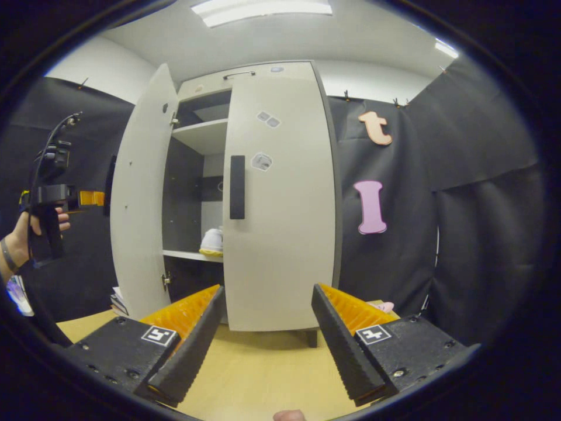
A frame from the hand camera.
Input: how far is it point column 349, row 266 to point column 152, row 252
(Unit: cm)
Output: 88.7
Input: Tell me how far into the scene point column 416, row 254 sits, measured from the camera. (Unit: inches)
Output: 33.3
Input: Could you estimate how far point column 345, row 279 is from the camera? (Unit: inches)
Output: 35.2
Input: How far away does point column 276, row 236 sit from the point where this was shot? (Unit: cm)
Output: 41.0
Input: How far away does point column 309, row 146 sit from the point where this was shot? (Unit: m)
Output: 0.424
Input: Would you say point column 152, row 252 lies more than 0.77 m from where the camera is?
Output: Nope
